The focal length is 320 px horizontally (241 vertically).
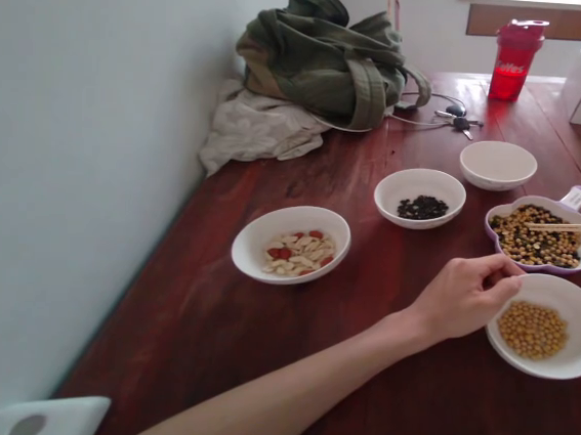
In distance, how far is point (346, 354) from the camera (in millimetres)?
306

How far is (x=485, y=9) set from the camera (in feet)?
4.067

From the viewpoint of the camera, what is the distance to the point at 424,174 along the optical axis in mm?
404

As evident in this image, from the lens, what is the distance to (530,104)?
0.560 m

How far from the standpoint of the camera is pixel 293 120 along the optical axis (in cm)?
56.8

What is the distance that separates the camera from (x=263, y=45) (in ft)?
1.857

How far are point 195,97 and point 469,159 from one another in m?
0.431

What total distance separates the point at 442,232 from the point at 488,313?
6.73 inches

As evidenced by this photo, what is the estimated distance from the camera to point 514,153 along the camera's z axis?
15.78 inches

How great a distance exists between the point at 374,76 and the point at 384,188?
28.1cm

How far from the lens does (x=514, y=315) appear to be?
303 mm

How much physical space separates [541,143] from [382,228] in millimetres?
379

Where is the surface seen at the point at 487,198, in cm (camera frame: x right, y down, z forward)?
(27.7, -3.2, 42.7)

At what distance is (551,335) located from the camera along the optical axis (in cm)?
27.9

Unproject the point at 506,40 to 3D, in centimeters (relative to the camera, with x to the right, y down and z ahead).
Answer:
(37.9, -45.5, 48.5)

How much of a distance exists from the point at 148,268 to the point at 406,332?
329 millimetres

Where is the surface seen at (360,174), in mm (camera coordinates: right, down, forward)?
(102, -90, 524)

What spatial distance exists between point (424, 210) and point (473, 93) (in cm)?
47.6
